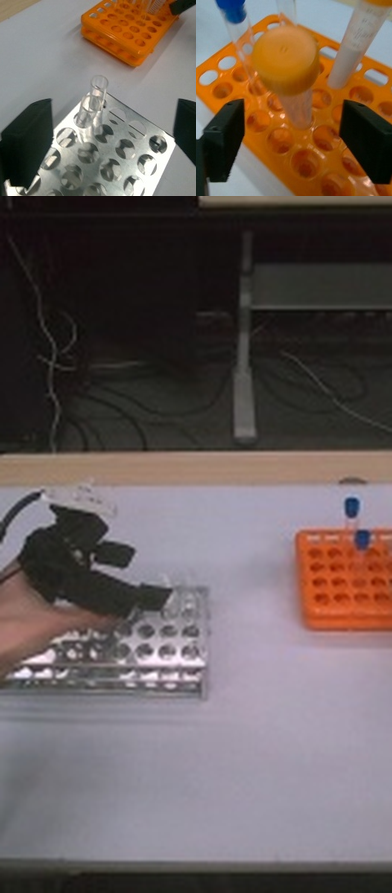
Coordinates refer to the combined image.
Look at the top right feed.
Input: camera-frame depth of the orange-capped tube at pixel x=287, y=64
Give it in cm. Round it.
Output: Approximately 5 cm
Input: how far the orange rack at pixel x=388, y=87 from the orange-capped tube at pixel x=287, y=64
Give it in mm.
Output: Approximately 119 mm
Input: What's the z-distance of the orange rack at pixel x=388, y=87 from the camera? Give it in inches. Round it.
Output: Approximately 6 in
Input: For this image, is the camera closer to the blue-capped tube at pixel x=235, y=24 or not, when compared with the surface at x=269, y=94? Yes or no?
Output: Yes
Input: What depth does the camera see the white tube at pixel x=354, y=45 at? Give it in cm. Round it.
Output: Approximately 11 cm
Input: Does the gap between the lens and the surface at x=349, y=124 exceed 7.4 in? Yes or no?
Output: No
